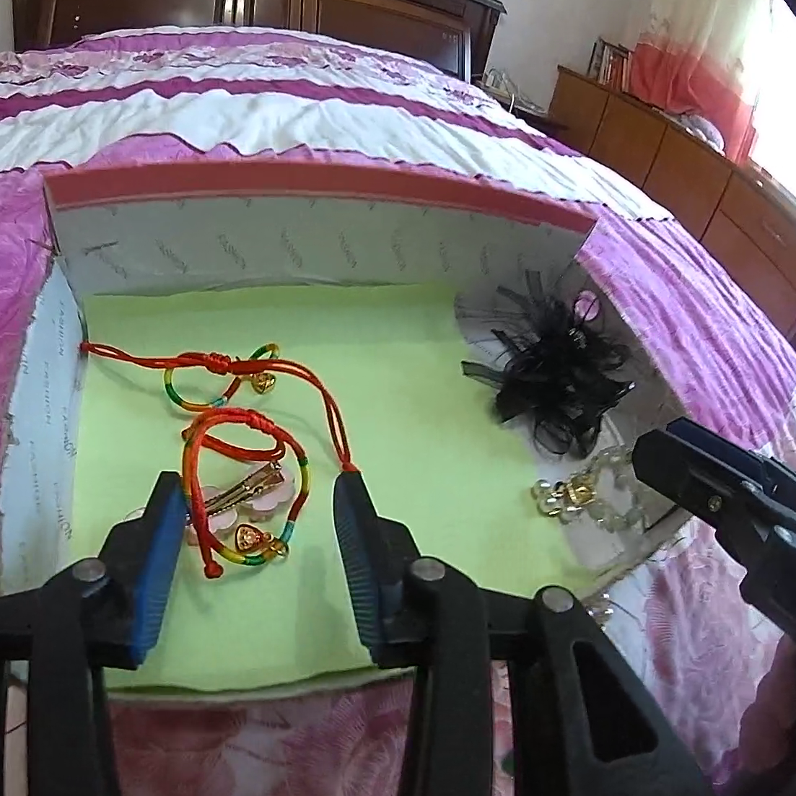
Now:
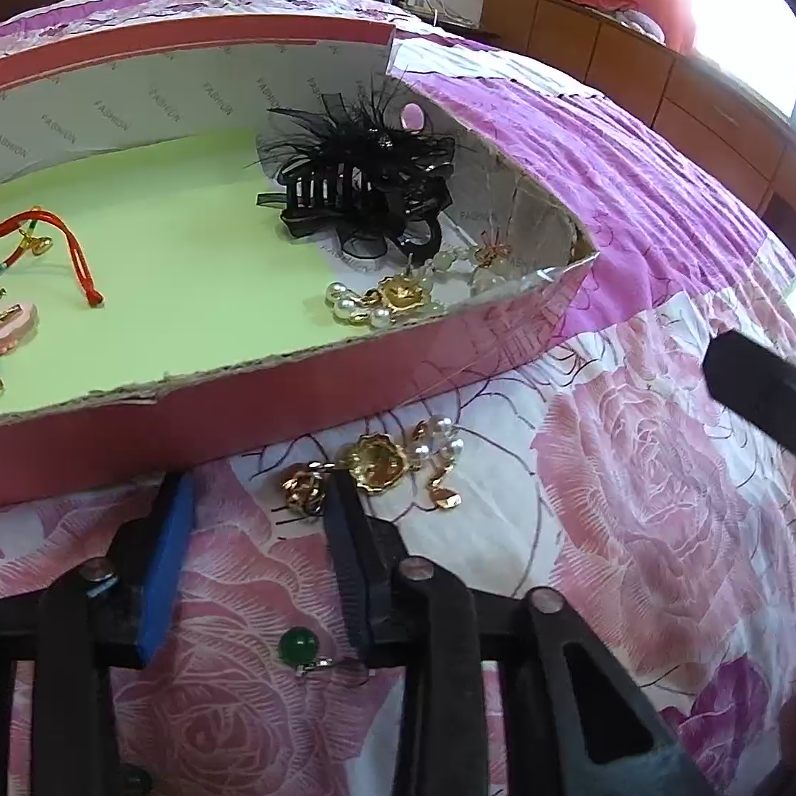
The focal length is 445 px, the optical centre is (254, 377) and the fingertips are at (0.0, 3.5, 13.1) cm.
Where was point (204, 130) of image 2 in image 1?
[419, 282]
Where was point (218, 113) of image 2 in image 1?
[438, 269]
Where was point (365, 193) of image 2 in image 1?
[564, 393]
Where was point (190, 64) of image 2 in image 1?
[438, 222]
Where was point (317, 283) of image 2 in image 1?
[524, 474]
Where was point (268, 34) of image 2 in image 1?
[505, 208]
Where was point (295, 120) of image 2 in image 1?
[515, 306]
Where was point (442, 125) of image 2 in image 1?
[612, 322]
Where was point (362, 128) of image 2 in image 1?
[562, 324]
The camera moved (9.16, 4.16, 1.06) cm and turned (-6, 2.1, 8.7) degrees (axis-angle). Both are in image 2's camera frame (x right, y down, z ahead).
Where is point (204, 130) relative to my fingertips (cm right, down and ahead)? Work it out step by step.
Same point in image 1: (419, 282)
Lens distortion: too large to triangulate
Depth by eye ~ 19.7 cm
Right of the camera ~ -2.5 cm
Down from the camera ~ -12.3 cm
Offset = (right, down, depth) - fingertips = (-2.5, -12.3, 19.7) - (0.0, 3.5, 13.1) = (-2.5, -15.8, 6.6) cm
Would closing now pinch that exact spot? no
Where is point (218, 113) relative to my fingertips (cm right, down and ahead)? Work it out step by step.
Same point in image 1: (438, 269)
Lens distortion: too large to triangulate
Depth by eye ~ 19.0 cm
Right of the camera ~ -1.8 cm
Down from the camera ~ -12.9 cm
Offset = (right, down, depth) - fingertips = (-1.8, -12.9, 19.0) - (0.0, 3.5, 13.1) = (-1.8, -16.4, 5.9) cm
Would closing now pinch that exact spot? no
